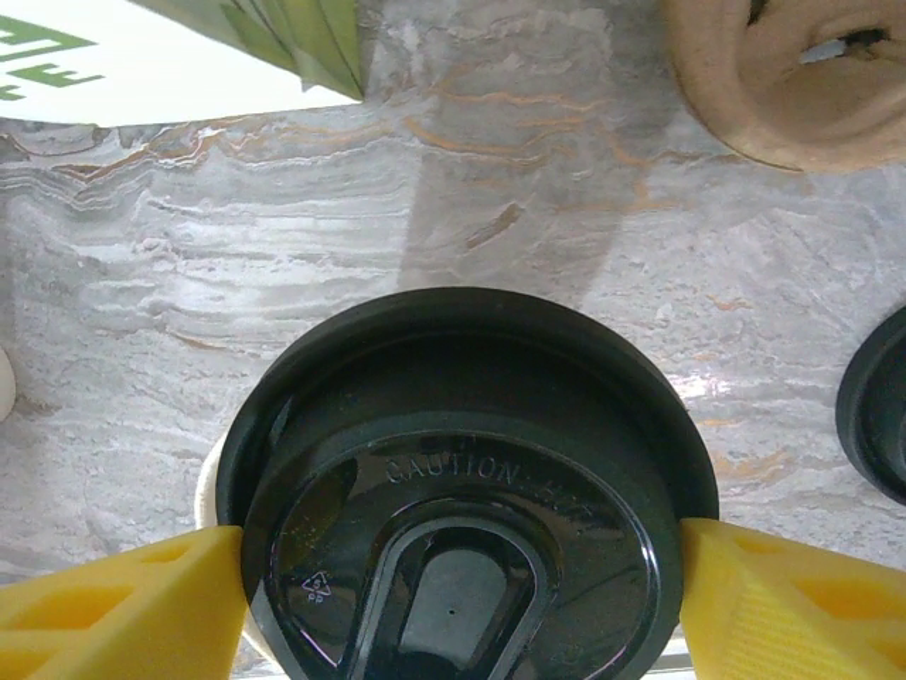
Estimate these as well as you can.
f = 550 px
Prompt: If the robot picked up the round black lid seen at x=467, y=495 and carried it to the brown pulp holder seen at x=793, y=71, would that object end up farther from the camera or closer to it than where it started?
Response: farther

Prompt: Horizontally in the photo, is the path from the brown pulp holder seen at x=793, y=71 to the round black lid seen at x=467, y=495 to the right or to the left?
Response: left

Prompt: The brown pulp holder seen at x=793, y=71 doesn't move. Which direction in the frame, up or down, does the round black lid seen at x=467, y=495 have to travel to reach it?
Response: up

